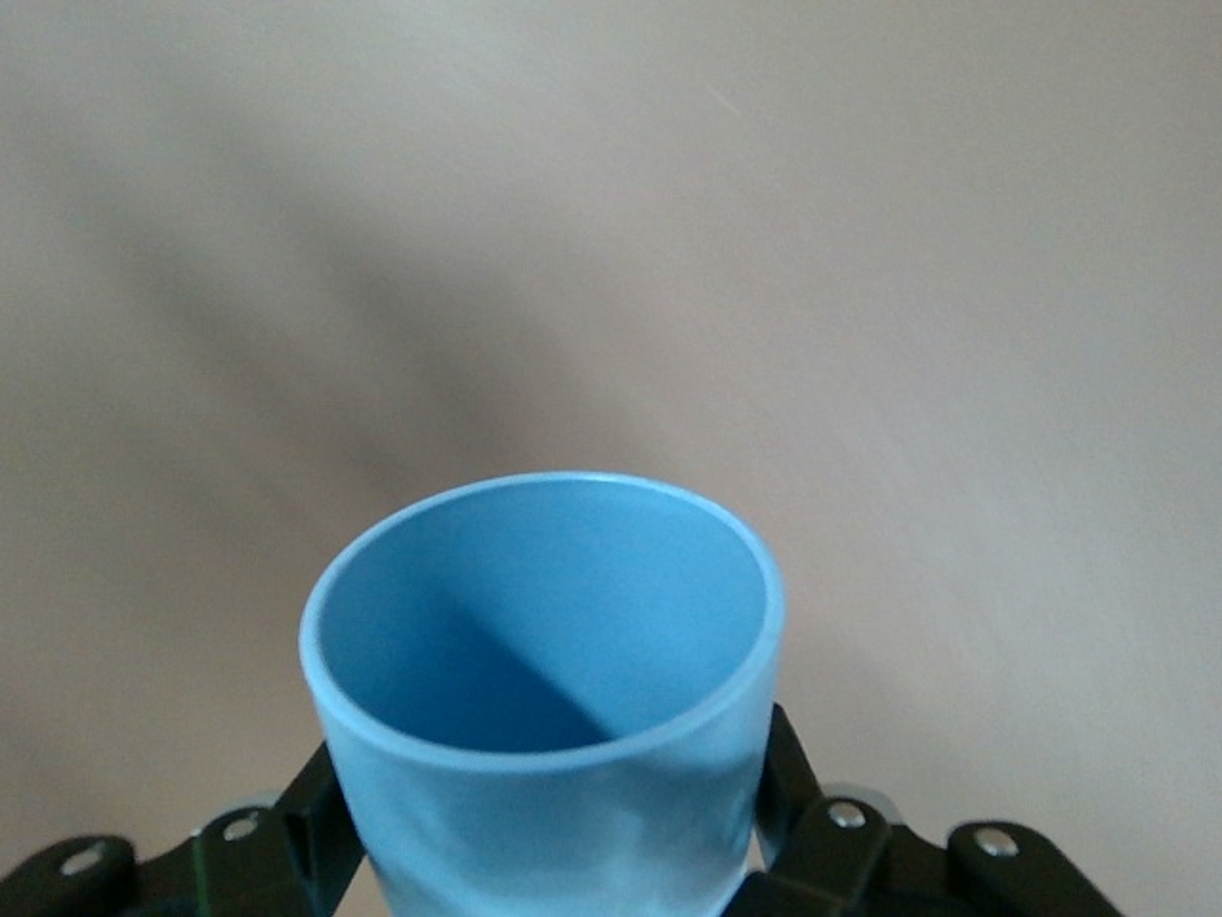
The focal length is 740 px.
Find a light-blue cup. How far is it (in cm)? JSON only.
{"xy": [541, 654], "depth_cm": 16.9}
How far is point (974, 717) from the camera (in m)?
0.338
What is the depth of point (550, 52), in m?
0.337
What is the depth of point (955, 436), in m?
0.327
